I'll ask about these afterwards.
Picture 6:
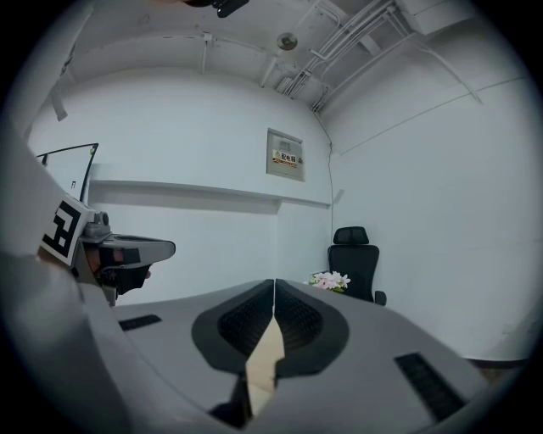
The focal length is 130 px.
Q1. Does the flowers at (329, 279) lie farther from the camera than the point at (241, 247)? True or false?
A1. False

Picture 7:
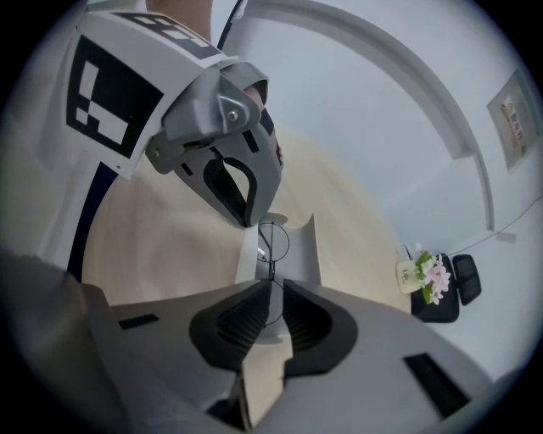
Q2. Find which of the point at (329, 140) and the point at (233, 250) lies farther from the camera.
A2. Probably the point at (329, 140).

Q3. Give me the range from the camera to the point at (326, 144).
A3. 80.8 cm or so.

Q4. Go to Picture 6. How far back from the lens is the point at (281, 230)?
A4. The depth is 121.4 cm.

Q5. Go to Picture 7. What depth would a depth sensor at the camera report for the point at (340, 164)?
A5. It's 52.2 cm away.

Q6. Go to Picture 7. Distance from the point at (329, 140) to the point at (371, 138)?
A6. Just about 27.9 cm.

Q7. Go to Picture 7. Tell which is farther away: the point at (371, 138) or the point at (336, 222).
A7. The more distant is the point at (371, 138).

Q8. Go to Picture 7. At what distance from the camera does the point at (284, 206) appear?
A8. Around 23.2 cm.

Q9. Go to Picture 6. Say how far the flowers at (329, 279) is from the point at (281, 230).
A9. 72.1 cm

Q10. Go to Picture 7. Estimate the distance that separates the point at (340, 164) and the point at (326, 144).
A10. Around 40.4 cm, point to point.

